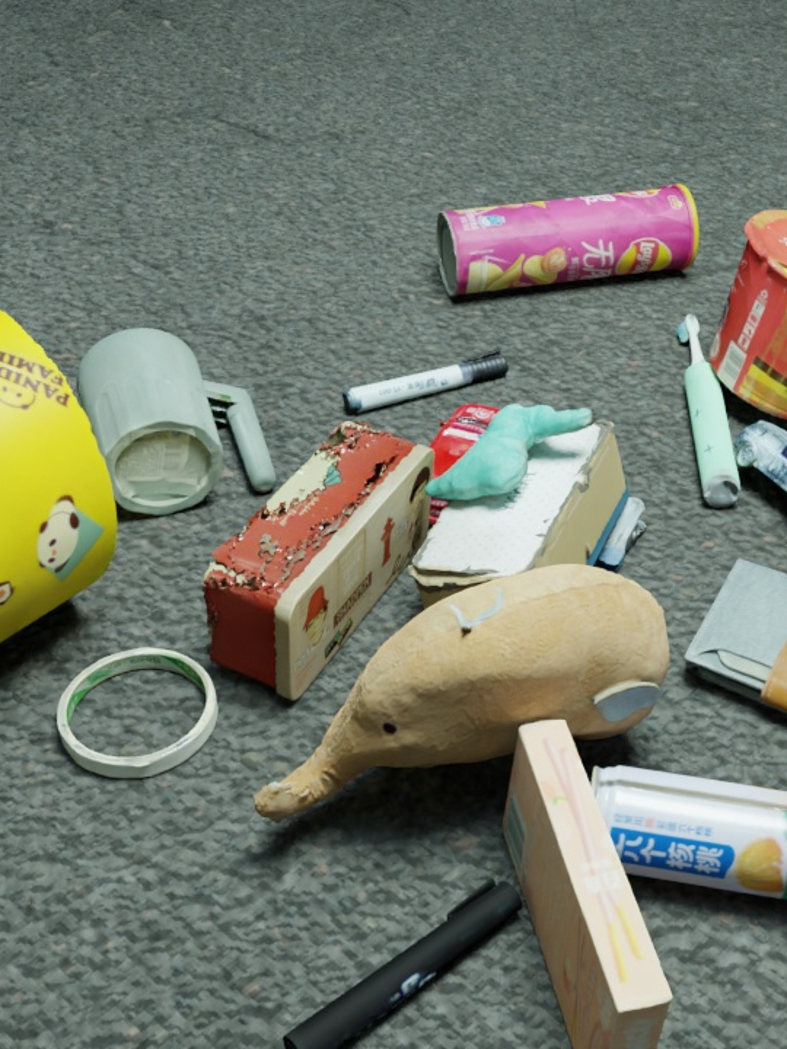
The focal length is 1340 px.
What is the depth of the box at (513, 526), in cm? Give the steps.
Edges: (411, 560), (626, 488)
True size across the line of sight ≈ 14.0 cm
Size in the image = √((626 - 411)² + (560 - 488)²) = 227 px
Distance from the camera = focal length · true size / size in the image = 1340 · 14.0 / 227 = 82.6 cm
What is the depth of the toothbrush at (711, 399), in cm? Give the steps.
Edges: (693, 314), (723, 508)
True size across the line of sight ≈ 14.5 cm
Size in the image = √((723 - 693)² + (508 - 314)²) = 196 px
Distance from the camera = focal length · true size / size in the image = 1340 · 14.5 / 196 = 99.1 cm
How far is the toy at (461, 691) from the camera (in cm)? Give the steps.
Edges: (255, 795), (660, 694)
True size across the line of sight ≈ 21.4 cm
Size in the image = √((660 - 255)² + (795 - 694)²) = 417 px
Distance from the camera = focal length · true size / size in the image = 1340 · 21.4 / 417 = 68.8 cm
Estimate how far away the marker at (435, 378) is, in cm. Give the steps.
Edges: (343, 404), (507, 362)
True size across the line of sight ≈ 12.6 cm
Size in the image = √((507 - 343)² + (404 - 362)²) = 169 px
Distance from the camera = focal length · true size / size in the image = 1340 · 12.6 / 169 = 99.9 cm
